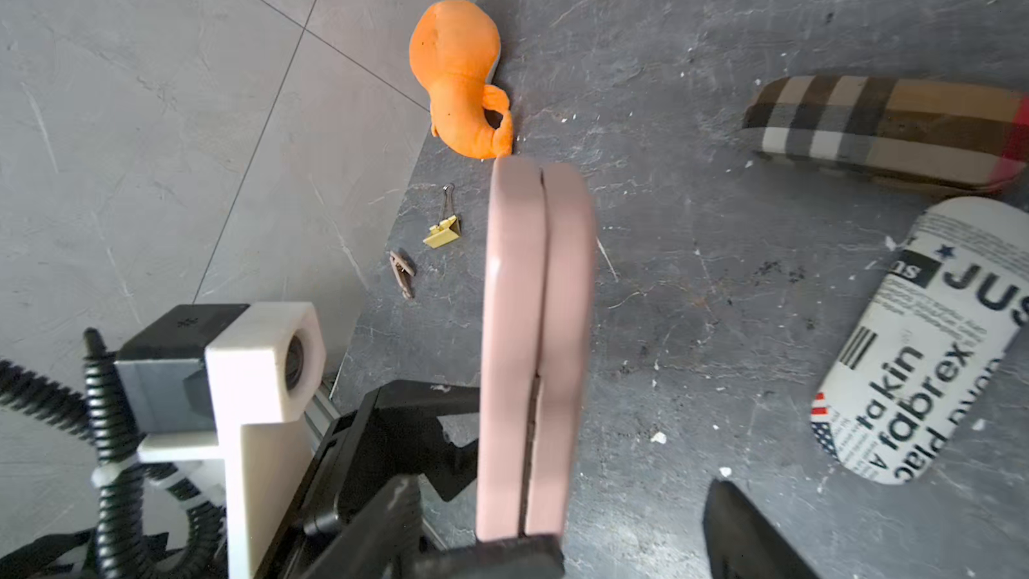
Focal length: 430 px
What's your best estimate of how long the case seen at column 537, row 333 is? In mm, please. Return JSON. Answer: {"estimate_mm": 111}
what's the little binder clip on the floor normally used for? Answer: it's used for holding sheets of paper together.
Tell me how wide the case seen at column 537, row 333 is. In mm, please. Return JSON. Answer: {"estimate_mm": 29}
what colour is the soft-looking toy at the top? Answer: bright orange
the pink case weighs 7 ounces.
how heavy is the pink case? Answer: the pink case weighs 7 ounces.
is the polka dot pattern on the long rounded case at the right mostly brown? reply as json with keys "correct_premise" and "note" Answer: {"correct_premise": false, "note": "the case has a plaid pattern, not polka dots"}
